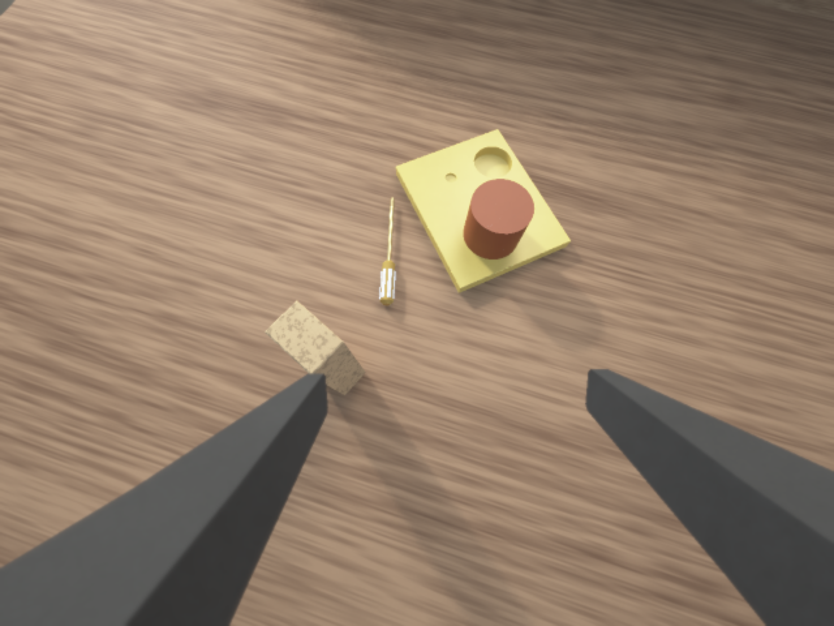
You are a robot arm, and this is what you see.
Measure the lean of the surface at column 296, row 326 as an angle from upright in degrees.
about 90 degrees
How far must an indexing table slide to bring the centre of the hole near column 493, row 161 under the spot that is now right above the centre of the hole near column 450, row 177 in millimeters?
about 46 mm
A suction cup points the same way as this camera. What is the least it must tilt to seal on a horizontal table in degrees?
about 18 degrees
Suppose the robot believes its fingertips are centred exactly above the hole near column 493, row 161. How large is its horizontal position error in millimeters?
about 247 mm
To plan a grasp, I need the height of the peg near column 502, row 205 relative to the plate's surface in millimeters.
about 45 mm
